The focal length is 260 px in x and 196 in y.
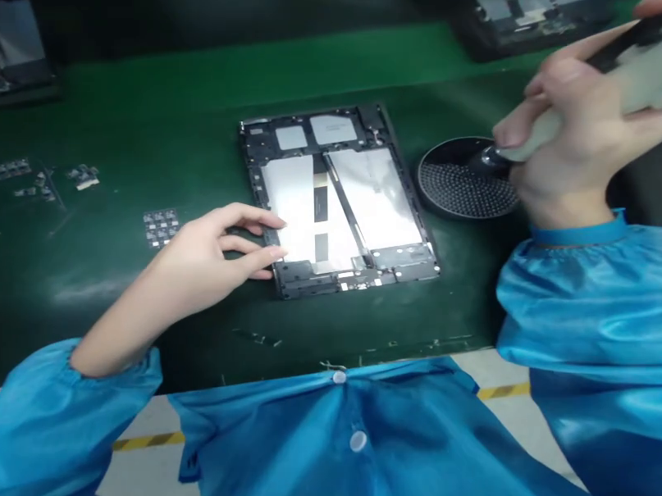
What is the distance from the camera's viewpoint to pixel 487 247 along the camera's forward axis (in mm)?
297

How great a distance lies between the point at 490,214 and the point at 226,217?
26.2 cm

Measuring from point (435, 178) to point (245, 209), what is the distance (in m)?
0.207

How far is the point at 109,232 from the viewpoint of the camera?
9.45 inches

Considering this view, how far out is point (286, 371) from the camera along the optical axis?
247 mm

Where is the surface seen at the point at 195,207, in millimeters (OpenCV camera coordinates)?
(-148, -59, 256)

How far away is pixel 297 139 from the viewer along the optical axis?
0.848 ft

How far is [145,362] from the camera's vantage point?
19.1 centimetres

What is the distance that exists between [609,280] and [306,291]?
219 millimetres

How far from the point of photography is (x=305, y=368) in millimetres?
250

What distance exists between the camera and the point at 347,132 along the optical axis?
269mm

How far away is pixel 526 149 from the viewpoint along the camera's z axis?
21.6cm

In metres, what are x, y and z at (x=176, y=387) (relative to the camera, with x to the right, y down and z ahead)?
(-0.149, 0.178, 0.227)

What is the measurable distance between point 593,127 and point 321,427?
38.4 centimetres

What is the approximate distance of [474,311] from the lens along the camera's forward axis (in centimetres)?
28.7

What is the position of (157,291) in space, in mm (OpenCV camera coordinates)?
(-115, 37, 153)

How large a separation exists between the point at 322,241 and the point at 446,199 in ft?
0.473
